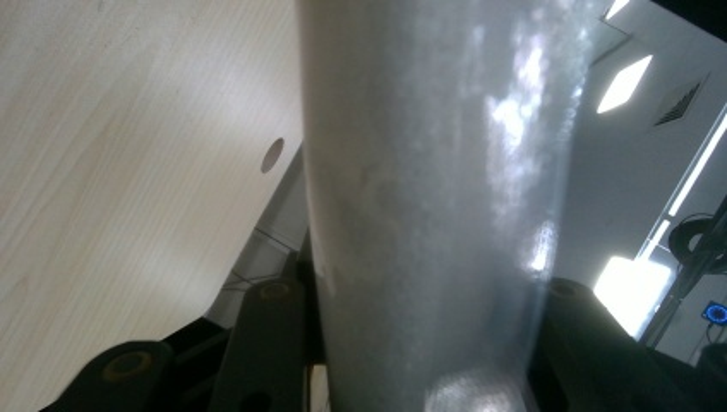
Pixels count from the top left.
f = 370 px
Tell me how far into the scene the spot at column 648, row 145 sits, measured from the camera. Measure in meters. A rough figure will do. 2.48m
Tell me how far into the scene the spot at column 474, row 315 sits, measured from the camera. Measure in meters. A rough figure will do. 0.07m
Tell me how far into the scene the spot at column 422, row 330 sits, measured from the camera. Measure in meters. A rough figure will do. 0.07m
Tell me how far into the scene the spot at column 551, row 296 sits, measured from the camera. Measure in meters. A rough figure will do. 0.07m
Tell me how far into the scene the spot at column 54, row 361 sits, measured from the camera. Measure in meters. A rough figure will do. 0.27m
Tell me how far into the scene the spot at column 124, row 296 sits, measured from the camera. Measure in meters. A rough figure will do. 0.31m
